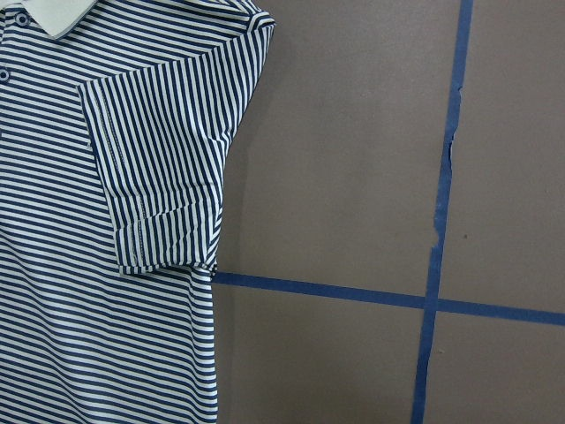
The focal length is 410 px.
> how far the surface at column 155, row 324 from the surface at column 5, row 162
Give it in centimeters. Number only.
18.4
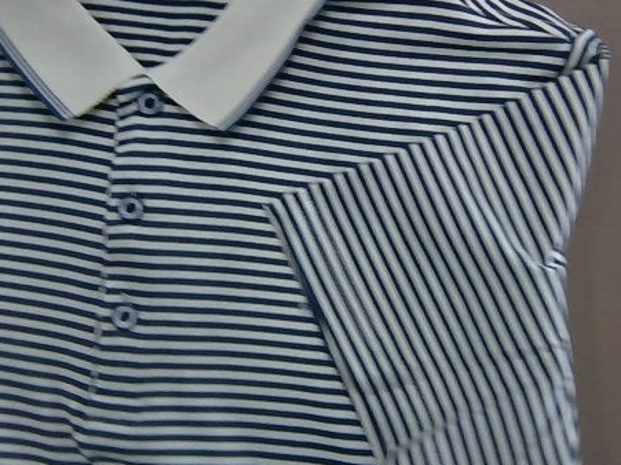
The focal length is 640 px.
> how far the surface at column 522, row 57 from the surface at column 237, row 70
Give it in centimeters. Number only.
13.4
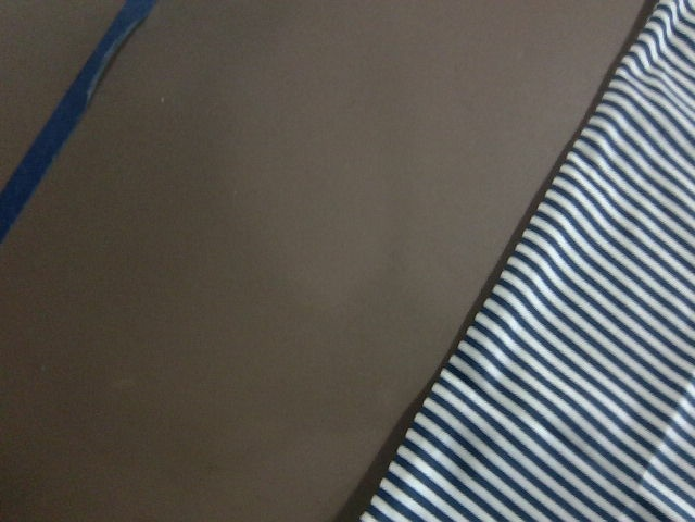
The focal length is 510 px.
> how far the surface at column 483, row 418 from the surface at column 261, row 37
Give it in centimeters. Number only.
16.8
